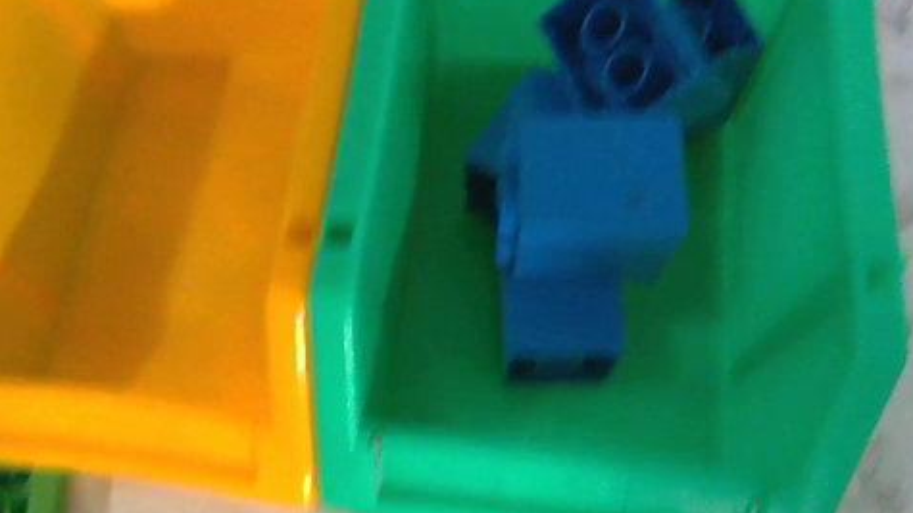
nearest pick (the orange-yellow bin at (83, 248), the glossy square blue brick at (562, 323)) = glossy square blue brick
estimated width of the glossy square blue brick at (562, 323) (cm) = 3.1
